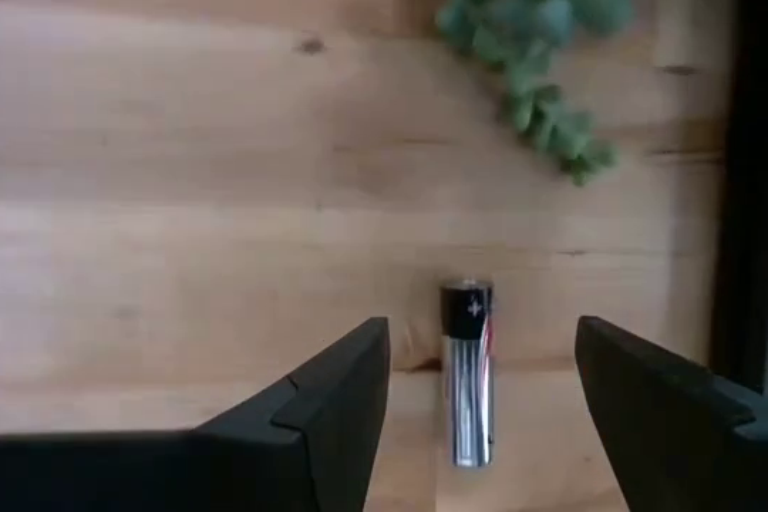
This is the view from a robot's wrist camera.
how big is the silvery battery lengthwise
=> ~2.1 in
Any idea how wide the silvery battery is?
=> ~0.5 in
